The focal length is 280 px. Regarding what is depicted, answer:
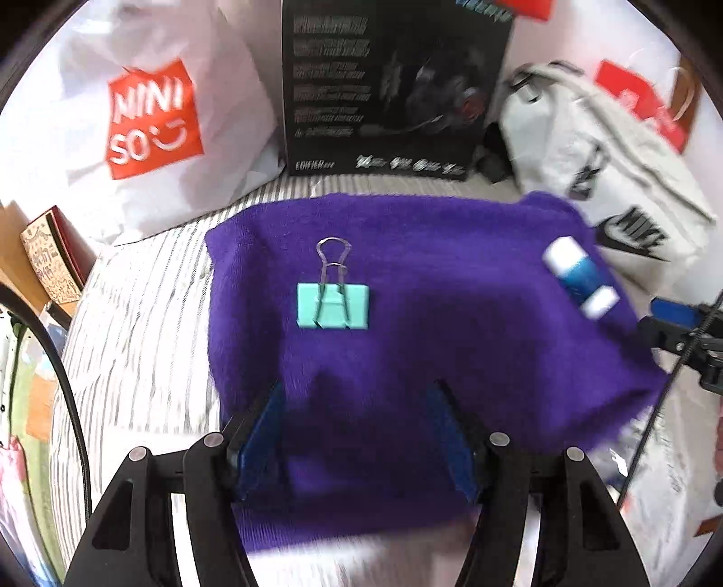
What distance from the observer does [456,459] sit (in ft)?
0.253

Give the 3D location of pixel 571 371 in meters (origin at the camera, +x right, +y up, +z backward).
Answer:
(0.163, -0.044, -0.162)

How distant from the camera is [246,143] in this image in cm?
19.7

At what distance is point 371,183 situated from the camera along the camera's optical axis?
0.271 meters

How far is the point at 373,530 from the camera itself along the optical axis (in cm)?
11.3

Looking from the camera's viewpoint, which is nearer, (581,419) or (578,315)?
(581,419)

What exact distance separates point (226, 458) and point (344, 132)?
27.4cm

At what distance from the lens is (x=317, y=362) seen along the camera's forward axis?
0.160m

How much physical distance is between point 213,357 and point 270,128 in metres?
0.219

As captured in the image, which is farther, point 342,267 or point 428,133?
point 428,133

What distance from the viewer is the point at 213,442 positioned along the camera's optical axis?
0.228 feet

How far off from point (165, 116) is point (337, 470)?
0.797 feet

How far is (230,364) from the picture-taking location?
0.411ft

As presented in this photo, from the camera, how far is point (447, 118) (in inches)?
8.61

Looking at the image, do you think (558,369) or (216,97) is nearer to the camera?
(216,97)

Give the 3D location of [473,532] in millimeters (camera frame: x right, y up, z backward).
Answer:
(67, -126, -112)

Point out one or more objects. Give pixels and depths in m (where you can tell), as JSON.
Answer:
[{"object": "Miniso bag", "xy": [149, 118]}, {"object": "white Nike bag", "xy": [610, 181]}, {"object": "headset box", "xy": [389, 86], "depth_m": 0.189}, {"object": "mint-green binder clip", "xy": [333, 306], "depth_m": 0.165}, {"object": "striped bed", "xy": [136, 316], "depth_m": 0.172}, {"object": "purple towel", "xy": [452, 352], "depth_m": 0.167}]

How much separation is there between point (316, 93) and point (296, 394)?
247mm
